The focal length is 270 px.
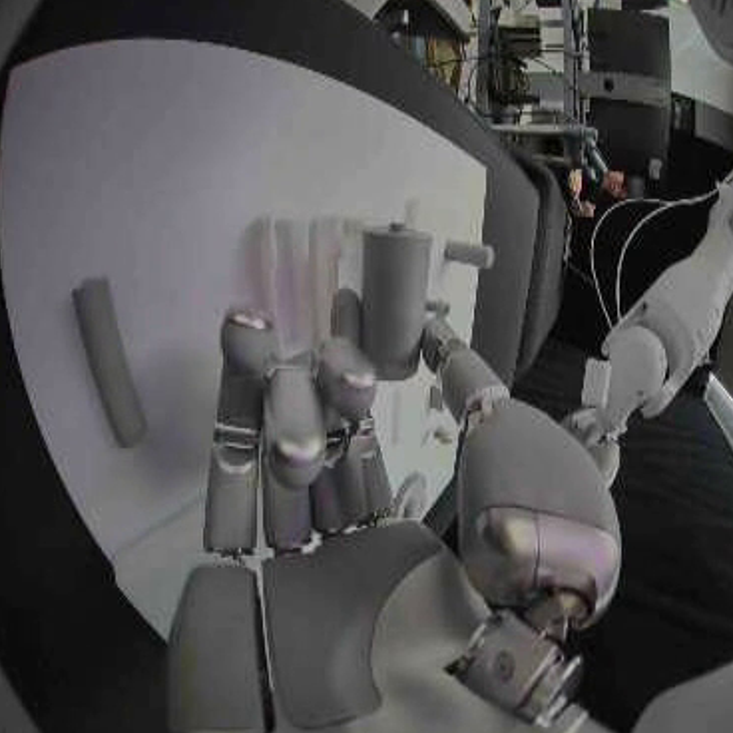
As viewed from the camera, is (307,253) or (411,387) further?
(411,387)

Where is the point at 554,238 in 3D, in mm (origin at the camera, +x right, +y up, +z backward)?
(738, 417, -852)

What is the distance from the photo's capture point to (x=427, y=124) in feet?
0.614

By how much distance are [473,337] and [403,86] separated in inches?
10.63

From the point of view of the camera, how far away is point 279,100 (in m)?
0.106

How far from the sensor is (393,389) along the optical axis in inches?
9.02

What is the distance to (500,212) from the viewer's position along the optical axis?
1.127 feet

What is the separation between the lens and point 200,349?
11.3cm

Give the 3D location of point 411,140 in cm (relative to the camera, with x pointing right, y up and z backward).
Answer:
(3.0, 13.7, -17.4)

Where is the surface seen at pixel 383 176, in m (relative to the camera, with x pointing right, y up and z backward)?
(0.009, 0.103, -0.165)

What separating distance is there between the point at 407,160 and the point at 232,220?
0.435 feet

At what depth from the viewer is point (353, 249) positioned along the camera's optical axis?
163 millimetres

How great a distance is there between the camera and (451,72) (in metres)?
1.031

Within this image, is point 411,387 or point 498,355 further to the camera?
point 498,355

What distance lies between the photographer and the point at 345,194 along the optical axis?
0.148m

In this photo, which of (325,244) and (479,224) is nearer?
(325,244)

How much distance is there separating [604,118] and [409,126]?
1087 millimetres

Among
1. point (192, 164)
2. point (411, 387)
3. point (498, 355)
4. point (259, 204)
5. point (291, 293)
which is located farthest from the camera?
point (498, 355)

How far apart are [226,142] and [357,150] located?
80 millimetres

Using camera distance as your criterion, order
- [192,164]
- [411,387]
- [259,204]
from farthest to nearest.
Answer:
[411,387], [259,204], [192,164]

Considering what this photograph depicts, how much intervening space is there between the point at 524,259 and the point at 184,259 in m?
0.610

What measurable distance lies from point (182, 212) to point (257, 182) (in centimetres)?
3.7

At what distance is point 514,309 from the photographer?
0.522 metres
